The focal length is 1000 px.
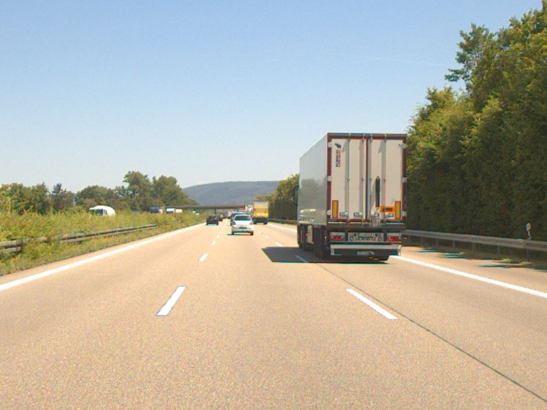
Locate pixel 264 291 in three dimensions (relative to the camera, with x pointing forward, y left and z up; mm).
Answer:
(19997, 177, -1642)

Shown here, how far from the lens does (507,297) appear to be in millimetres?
19227

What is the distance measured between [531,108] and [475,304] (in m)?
23.8

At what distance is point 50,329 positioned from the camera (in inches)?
515

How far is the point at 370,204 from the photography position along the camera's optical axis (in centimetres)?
3152

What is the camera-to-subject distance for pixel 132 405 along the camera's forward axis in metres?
7.95

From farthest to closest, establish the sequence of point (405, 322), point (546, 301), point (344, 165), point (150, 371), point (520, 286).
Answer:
point (344, 165) > point (520, 286) > point (546, 301) > point (405, 322) > point (150, 371)

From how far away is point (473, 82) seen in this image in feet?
192

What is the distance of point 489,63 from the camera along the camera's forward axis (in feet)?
170

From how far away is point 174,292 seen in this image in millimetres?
19399

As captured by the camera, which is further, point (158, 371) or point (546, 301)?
point (546, 301)

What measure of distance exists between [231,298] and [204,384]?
9013mm

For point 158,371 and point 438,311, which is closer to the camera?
point 158,371

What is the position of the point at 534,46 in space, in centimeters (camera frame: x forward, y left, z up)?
(4286, -1115, 645)

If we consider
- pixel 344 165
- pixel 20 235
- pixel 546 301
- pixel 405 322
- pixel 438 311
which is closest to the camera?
pixel 405 322

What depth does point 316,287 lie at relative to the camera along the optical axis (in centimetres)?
2141

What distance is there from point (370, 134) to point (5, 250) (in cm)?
1181

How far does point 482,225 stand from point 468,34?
383 inches

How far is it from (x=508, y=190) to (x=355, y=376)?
127 ft

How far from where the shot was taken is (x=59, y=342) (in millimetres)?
11796

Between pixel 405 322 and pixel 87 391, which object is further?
pixel 405 322

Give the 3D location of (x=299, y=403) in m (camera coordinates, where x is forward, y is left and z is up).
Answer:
(8.11, -0.21, -1.53)

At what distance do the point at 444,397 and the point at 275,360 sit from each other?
99.9 inches
